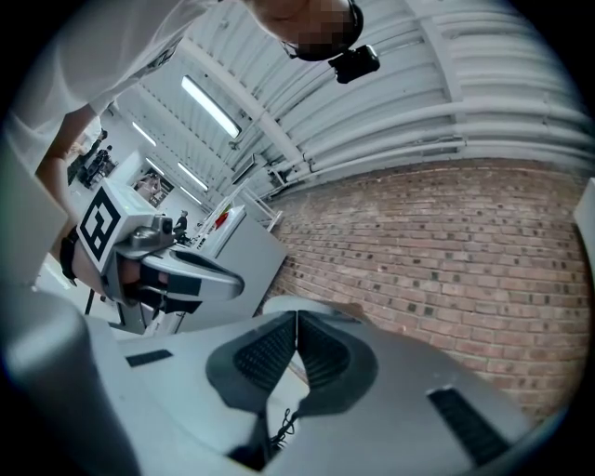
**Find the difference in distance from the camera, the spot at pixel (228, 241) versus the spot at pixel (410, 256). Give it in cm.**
23.4 cm, approximately.

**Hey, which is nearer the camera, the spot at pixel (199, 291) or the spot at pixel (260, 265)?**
The spot at pixel (199, 291) is in front.

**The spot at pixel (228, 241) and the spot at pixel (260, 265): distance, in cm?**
The distance is about 32.1 cm.

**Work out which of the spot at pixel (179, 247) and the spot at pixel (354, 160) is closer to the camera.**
That's the spot at pixel (179, 247).

